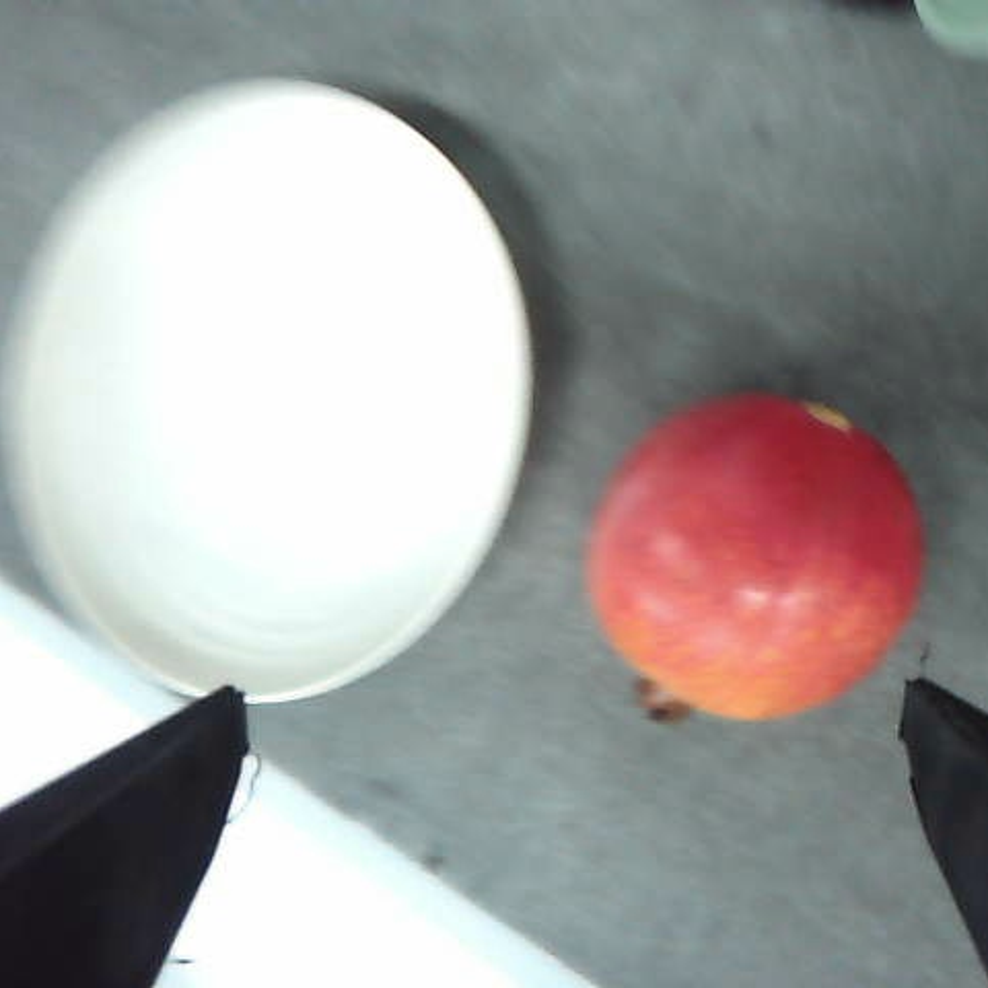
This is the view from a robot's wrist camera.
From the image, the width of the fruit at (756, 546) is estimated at 7.6 centimetres.
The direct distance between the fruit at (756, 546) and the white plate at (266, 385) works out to 19.8 centimetres.
